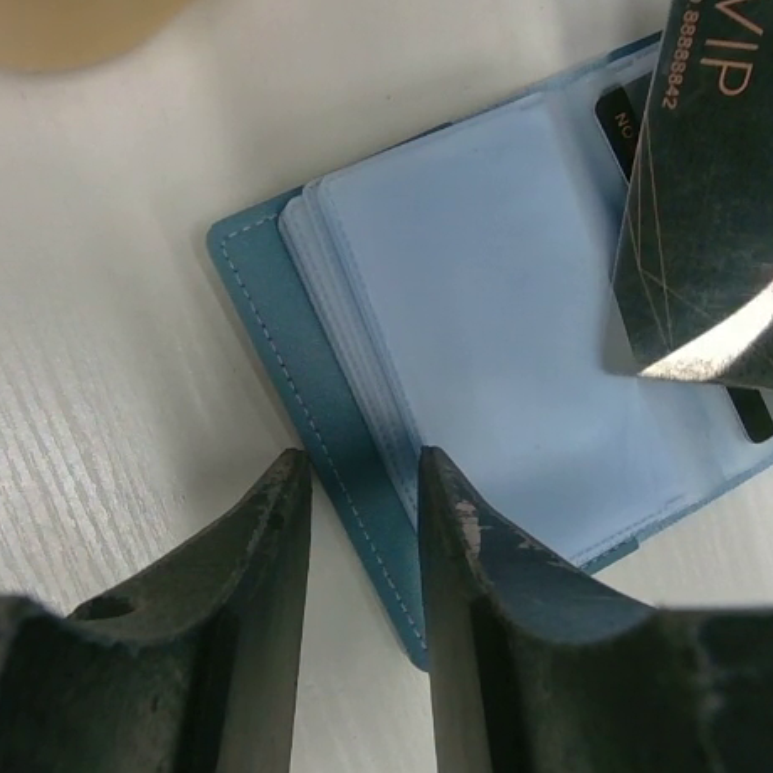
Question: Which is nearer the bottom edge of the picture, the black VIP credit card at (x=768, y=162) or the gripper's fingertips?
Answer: The gripper's fingertips.

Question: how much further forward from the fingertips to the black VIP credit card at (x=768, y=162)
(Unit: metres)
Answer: Approximately 0.045 metres.

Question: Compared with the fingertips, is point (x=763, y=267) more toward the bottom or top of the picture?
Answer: Top.

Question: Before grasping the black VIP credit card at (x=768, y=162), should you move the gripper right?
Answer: Yes

